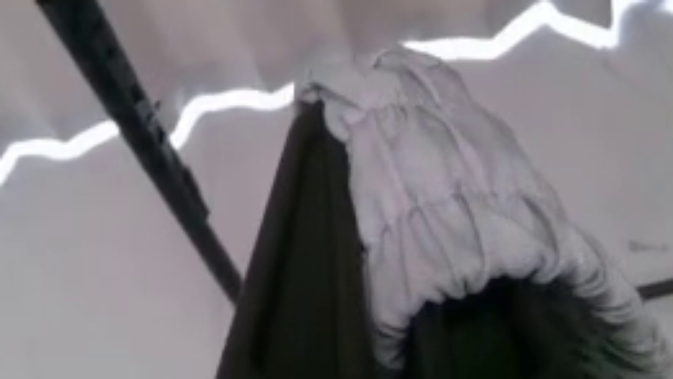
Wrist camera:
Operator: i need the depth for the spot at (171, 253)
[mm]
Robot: Approx. 1374 mm.
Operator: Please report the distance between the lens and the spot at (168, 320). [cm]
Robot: Approx. 129.7 cm.
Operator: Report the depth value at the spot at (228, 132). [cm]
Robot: Approx. 150.5 cm.
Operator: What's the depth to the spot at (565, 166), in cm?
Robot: Approx. 130.7 cm.
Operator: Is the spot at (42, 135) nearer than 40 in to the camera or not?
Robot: No.
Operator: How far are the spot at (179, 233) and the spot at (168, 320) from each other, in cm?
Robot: Approx. 16.4 cm.
